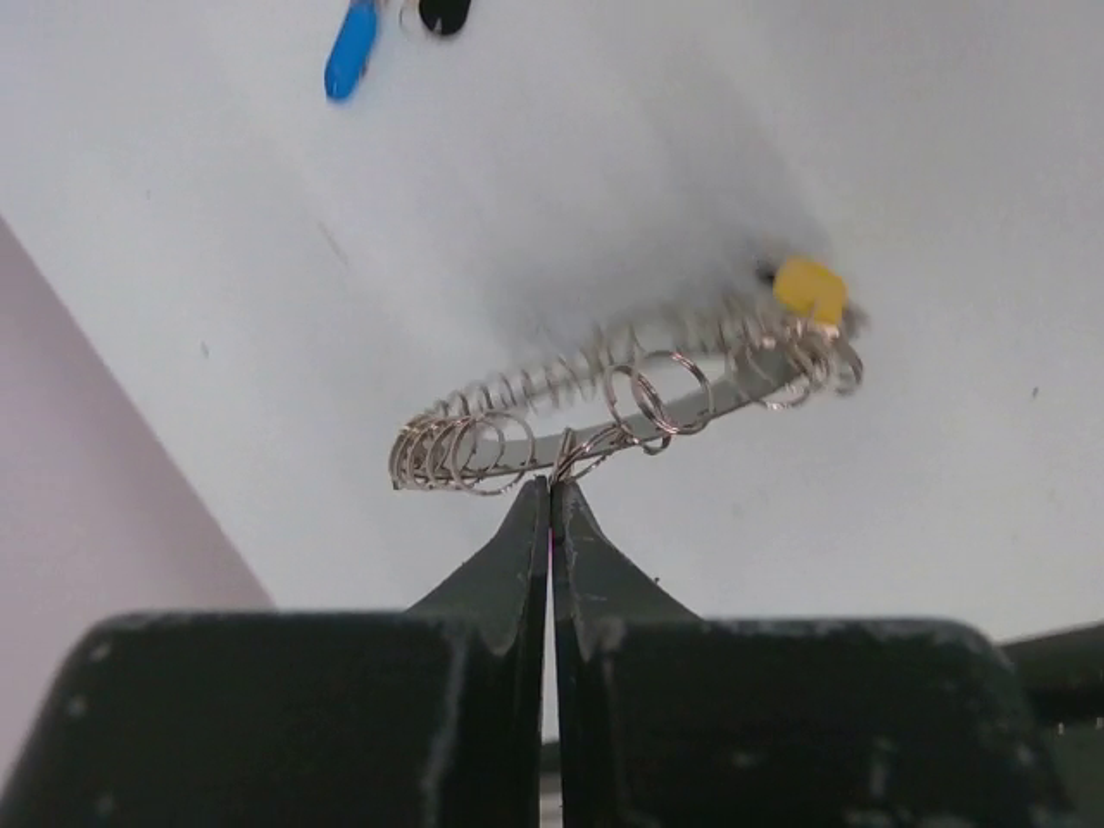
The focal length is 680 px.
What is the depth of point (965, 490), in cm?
26.2
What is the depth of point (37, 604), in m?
0.430
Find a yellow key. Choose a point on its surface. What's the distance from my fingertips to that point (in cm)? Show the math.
Where the fingertips would meet: at (549, 499), depth ~ 14.9 cm
Yellow key: at (806, 285), depth ~ 25.5 cm
Forward = object depth - fingertip depth = 25.5 - 14.9 = 10.6 cm
Right of the fingertips ~ 9.6 cm
Down from the fingertips ~ -6.9 cm
Straight-line distance = sqrt(forward**2 + right**2 + down**2) = sqrt(10.6**2 + 9.6**2 + (-6.9)**2) = 15.9 cm
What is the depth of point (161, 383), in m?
0.457
